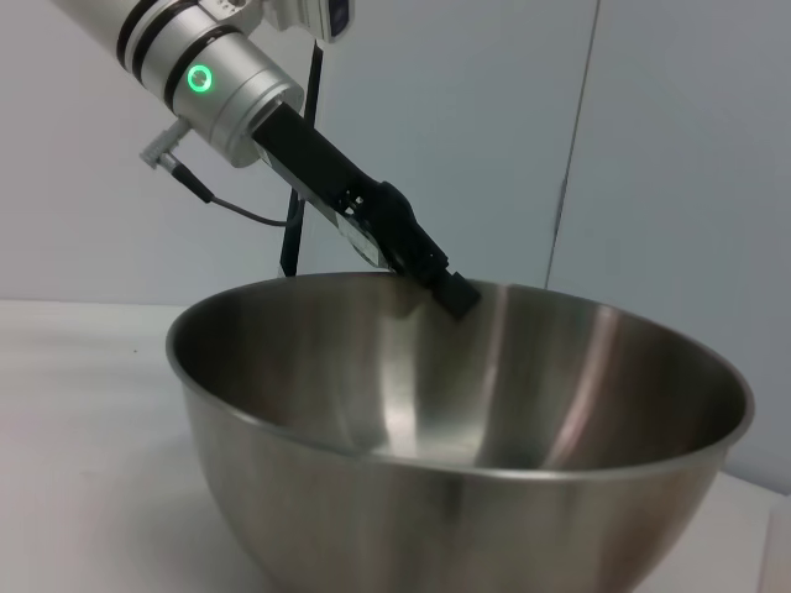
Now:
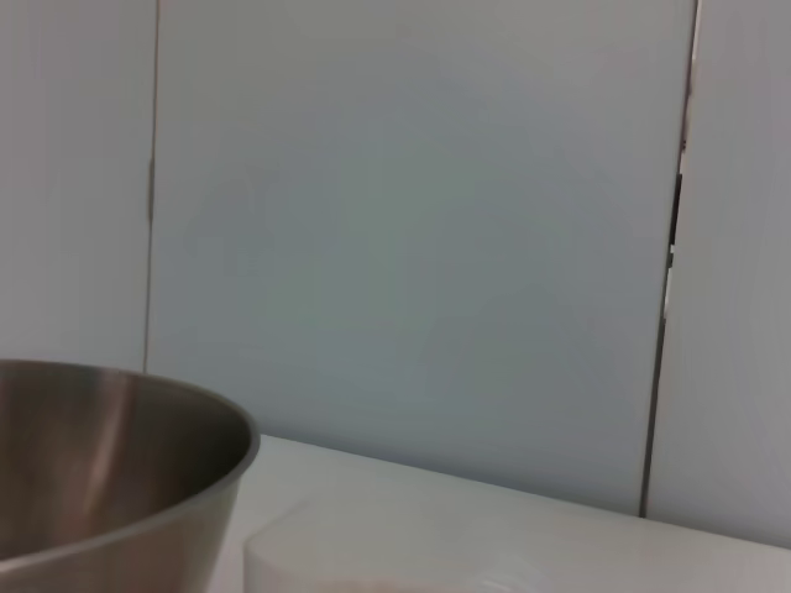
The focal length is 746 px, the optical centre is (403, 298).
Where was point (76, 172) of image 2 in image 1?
[493, 190]
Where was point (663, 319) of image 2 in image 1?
out of view
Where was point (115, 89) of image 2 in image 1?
[540, 119]
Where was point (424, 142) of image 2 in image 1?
out of view
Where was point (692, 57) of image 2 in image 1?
out of view
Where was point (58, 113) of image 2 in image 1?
[485, 138]
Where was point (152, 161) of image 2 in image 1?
[565, 183]
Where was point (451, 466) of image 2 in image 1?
out of view
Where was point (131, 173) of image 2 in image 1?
[544, 193]
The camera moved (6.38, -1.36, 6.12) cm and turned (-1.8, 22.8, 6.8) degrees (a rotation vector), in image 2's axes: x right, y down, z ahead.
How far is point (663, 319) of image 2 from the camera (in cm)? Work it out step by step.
In image 1: out of view, so can't triangulate
Depth ≈ 46.7 cm
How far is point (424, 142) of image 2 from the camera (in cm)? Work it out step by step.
In image 1: out of view, so can't triangulate
Depth ≈ 51.5 cm
